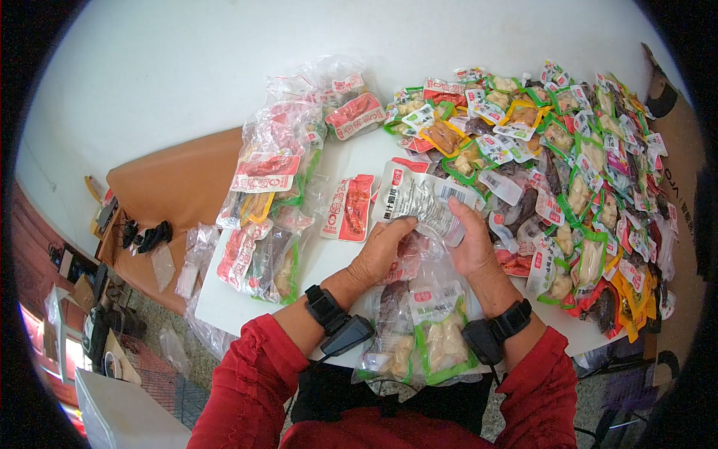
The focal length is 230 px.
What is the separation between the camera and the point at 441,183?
0.955ft

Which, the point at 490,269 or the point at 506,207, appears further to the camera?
the point at 506,207

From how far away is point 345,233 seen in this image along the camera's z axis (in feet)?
1.26

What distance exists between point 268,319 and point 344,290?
0.358 feet

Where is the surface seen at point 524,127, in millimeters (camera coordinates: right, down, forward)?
(314, -188, 333)

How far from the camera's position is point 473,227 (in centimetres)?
26.2

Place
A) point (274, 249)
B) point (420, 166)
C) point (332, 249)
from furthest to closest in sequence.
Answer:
point (420, 166)
point (332, 249)
point (274, 249)

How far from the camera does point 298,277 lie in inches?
13.81

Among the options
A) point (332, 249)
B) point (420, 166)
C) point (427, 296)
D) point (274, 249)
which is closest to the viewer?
point (427, 296)

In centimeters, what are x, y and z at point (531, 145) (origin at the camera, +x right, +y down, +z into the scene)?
(32.5, -15.1, 33.3)

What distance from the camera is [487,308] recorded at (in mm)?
265

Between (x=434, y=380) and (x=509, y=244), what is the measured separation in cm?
23.5

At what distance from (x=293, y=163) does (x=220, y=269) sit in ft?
0.75

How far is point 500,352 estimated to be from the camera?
22.9 cm

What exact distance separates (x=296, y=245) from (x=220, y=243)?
0.630 ft

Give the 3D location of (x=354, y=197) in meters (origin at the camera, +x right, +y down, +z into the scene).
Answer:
(-0.014, -0.047, 0.404)

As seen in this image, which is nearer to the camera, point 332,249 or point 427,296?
point 427,296

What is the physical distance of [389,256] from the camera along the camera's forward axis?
0.876 feet

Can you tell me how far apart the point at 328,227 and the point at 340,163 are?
16.1 centimetres

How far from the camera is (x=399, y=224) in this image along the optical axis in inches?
10.59

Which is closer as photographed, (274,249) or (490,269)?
(490,269)

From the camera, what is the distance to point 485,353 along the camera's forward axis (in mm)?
239

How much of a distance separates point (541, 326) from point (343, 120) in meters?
0.54
